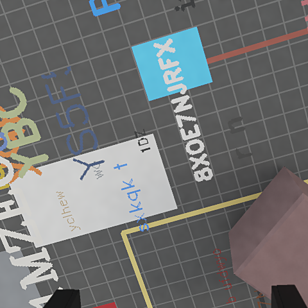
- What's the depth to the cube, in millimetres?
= 148
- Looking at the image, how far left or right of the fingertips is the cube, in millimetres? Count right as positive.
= 43
